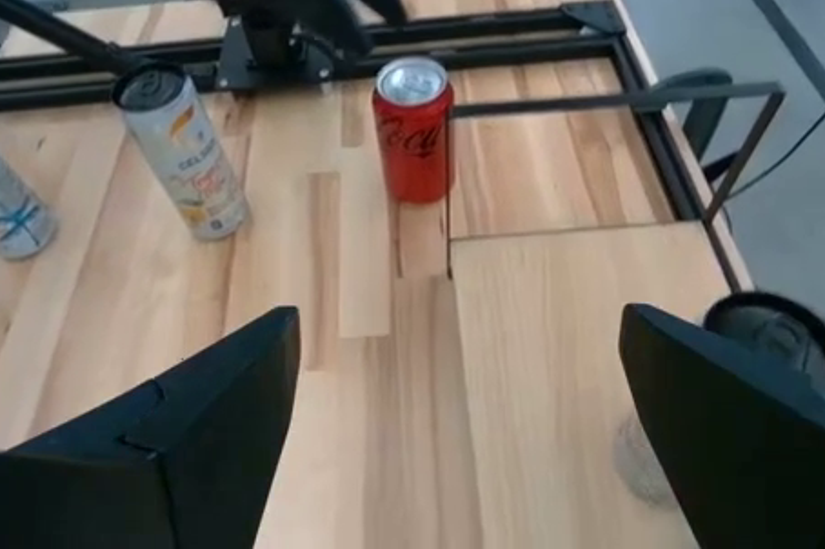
The true length of the red can, not its pixel size, is 12.7 centimetres.
The breadth of the red can is about 5.7 centimetres.
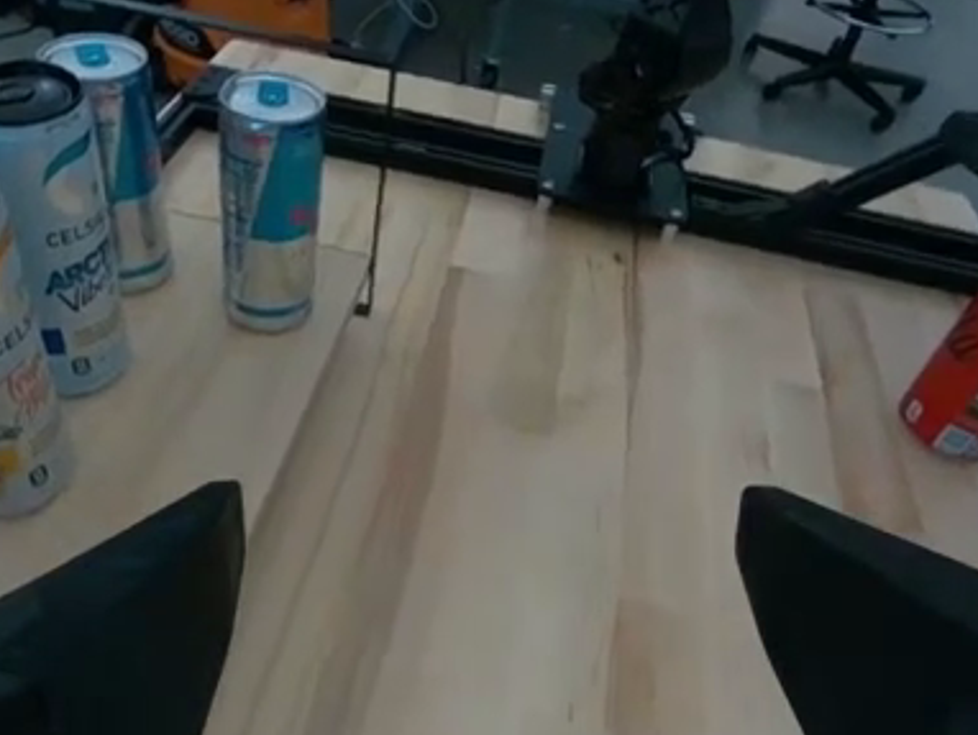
The true length of the blue-tabbed can at <270, 121>, not its pixel size, is 13.9 centimetres.
The breadth of the blue-tabbed can at <270, 121> is about 5.0 centimetres.
